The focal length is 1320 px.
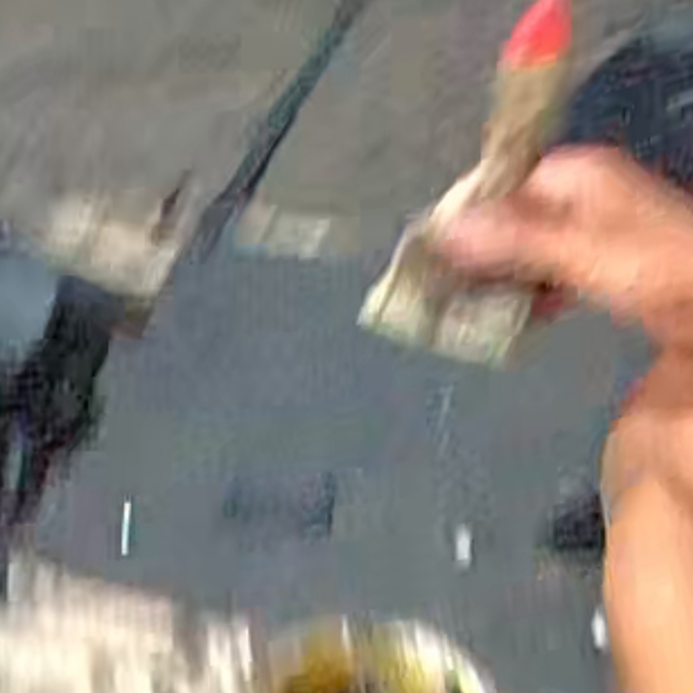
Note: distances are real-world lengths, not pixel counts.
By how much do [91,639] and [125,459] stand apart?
0.110 meters

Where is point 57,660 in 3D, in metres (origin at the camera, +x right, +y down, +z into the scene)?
(-0.159, 0.173, 0.730)

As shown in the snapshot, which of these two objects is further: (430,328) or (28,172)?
(28,172)

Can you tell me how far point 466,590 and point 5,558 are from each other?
0.266 meters

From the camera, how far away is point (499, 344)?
0.615 meters

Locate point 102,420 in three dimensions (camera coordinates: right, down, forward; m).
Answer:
(-0.146, 0.045, 0.800)

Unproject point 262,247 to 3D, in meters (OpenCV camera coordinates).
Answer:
(-0.061, -0.072, 0.970)

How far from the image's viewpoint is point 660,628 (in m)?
0.598

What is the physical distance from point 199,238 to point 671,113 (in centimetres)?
38.3

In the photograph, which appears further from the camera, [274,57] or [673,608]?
[274,57]

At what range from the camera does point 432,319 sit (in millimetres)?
607

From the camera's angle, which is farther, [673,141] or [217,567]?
[673,141]

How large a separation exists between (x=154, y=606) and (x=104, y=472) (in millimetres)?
85

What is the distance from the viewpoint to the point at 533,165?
59.5 cm

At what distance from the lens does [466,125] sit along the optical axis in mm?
1135

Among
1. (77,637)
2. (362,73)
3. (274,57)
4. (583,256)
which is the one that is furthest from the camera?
(274,57)

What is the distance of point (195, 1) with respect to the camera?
112.7 cm

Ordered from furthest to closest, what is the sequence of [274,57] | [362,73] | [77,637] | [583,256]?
[274,57]
[362,73]
[77,637]
[583,256]

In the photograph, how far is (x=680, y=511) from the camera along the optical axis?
609mm

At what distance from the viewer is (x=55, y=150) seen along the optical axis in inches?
41.07

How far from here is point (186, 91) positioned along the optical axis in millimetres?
1057

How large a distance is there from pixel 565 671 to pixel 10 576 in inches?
12.90

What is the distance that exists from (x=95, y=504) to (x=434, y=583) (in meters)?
0.205
